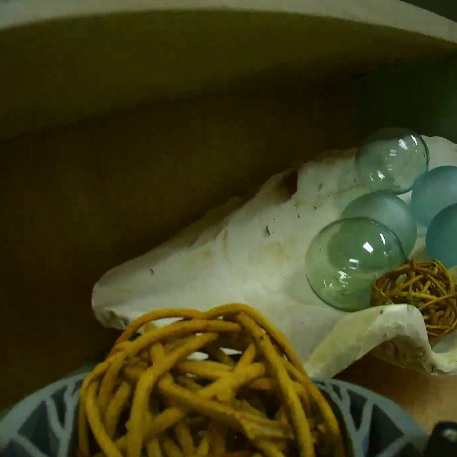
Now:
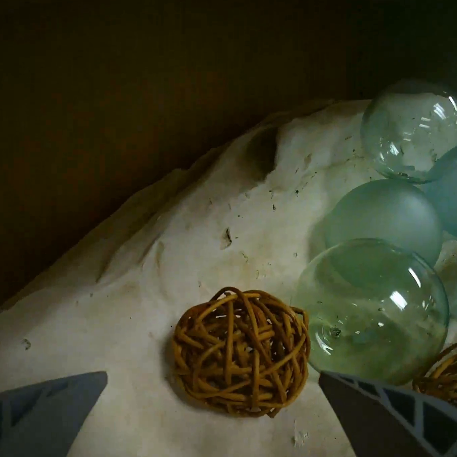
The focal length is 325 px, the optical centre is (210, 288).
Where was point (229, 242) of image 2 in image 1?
[268, 234]
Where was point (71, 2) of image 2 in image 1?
[174, 100]
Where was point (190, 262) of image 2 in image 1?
[243, 242]
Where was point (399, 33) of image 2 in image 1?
[395, 98]
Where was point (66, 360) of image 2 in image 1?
[172, 282]
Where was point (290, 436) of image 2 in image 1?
[303, 326]
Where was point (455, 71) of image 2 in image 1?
[438, 118]
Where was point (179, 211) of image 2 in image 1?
[236, 214]
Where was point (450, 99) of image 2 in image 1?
[411, 136]
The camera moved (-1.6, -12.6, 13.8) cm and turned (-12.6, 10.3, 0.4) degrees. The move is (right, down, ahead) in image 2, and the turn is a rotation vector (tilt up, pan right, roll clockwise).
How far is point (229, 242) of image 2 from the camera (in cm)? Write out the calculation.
Match in image 1: (268, 234)
Lens distortion: small
Without the rotation = (268, 234) rotated by (12.6, -10.3, -0.4) degrees = (210, 158)
Disparity in y = 158 - 242 = -84 px
Pixels from centre = 158 - 288 = -130 px
Depth = (focal length * move down - pixels from centre * move ahead) / disparity = (325 * (-12.6) - (-130) * 13.8) / (-84) = (-4095 - (-1794)) / (-84) = -2301 / (-84) = 27.4 cm
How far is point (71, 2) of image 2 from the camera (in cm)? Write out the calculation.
Match in image 1: (174, 100)
Lens distortion: too large to triangulate
Depth: about 20.2 cm
